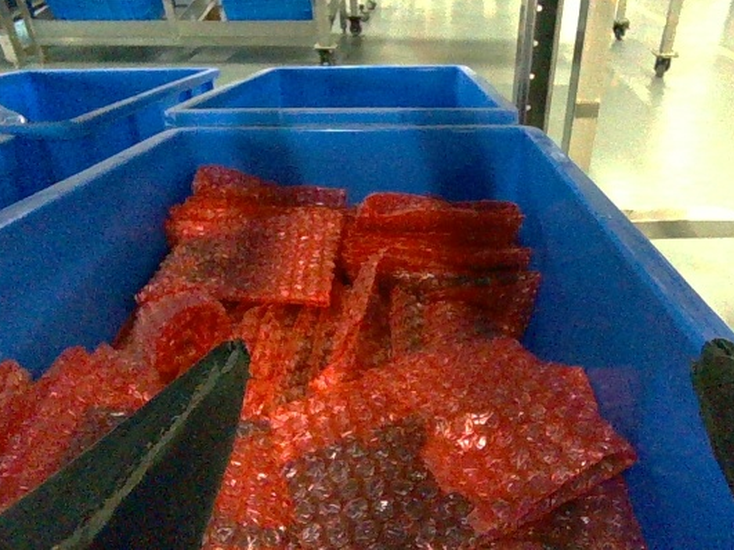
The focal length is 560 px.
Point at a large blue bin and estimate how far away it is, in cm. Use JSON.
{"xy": [299, 94], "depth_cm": 96.6}
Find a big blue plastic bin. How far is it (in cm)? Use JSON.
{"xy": [93, 114], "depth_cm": 58.5}
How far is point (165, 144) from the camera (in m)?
0.475
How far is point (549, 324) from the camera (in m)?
0.398
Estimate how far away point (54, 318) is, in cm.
32.5
